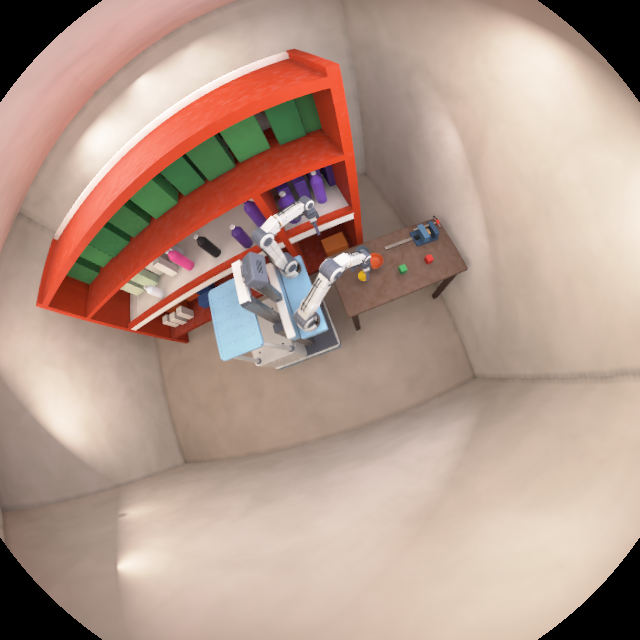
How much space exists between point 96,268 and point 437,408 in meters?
3.171

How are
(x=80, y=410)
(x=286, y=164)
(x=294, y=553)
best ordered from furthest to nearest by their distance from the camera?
(x=80, y=410) > (x=286, y=164) > (x=294, y=553)

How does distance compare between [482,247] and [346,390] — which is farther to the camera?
[346,390]

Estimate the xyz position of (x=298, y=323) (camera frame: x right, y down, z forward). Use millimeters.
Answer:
(-118, 19, 1276)

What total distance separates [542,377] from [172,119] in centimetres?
274.8

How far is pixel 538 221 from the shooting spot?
680 millimetres

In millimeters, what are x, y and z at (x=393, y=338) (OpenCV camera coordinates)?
(739, 186, 2262)

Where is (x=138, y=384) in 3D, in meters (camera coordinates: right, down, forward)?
(-2.350, 0.835, 2.299)

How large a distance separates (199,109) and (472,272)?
2.081 metres

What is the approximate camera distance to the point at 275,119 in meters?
0.963

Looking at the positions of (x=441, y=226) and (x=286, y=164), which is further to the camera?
(x=441, y=226)

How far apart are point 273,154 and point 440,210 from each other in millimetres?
1323

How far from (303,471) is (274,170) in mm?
1898

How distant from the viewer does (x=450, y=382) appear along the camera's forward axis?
2.043m

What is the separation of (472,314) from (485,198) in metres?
1.054

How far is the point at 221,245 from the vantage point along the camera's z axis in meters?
1.754

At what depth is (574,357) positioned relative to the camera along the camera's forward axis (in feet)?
2.153

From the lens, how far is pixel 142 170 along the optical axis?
0.691 m

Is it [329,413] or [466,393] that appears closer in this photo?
[466,393]

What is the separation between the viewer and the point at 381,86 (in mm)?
1176

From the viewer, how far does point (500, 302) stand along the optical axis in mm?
1263

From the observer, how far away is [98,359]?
5.919 feet

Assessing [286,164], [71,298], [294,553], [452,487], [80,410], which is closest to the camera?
[294,553]
